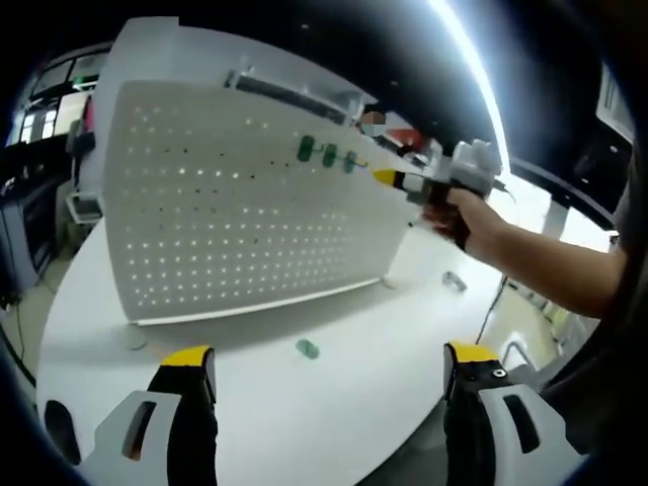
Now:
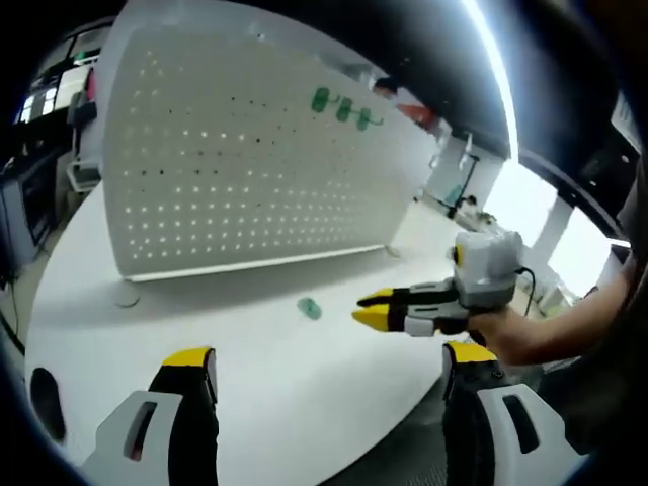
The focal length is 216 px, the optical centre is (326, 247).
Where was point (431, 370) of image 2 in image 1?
[430, 396]
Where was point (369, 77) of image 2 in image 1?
[357, 104]
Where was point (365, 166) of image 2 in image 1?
[353, 208]
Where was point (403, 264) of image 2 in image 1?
[400, 296]
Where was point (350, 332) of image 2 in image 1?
[348, 369]
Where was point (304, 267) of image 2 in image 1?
[301, 308]
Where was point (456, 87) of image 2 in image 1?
[443, 106]
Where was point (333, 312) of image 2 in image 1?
[331, 351]
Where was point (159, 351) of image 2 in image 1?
hidden
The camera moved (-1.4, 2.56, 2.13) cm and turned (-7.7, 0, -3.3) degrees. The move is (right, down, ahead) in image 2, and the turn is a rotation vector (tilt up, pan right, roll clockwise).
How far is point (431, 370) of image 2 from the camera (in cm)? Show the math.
Match in image 1: (430, 396)
Lens distortion: too large to triangulate
Depth ≈ 30.2 cm
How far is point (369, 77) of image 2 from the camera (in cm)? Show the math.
Match in image 1: (357, 104)
Lens distortion: too large to triangulate
Depth ≈ 211.6 cm
